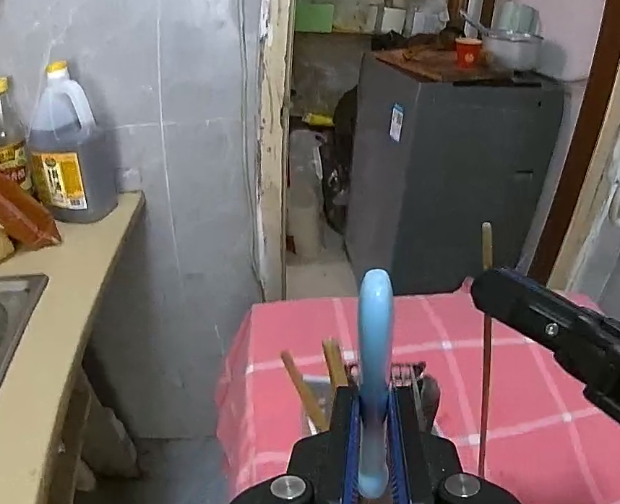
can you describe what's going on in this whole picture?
a black gripper is holding something with a smooth light blue handle above a table with a pink checked cloth, where some utensils are standing in a container. on the left there's a counter with bottles and the edge of a sink, and through a doorway at the back there's a big dark grey appliance or cabinet with things piled on top. the walls are grey tile and the door frame looks worn.
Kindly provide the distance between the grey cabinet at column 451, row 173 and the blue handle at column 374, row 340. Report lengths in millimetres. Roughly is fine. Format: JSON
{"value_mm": 1176}
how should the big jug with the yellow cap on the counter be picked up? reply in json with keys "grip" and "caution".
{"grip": "hold it by the built-in handle near the top", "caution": "keep it upright and check the cap is closed, since there's dark liquid inside"}
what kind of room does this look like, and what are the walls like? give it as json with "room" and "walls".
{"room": "kitchen", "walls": "grey tiles"}
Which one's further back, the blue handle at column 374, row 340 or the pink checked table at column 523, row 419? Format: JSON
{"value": "pink checked table"}
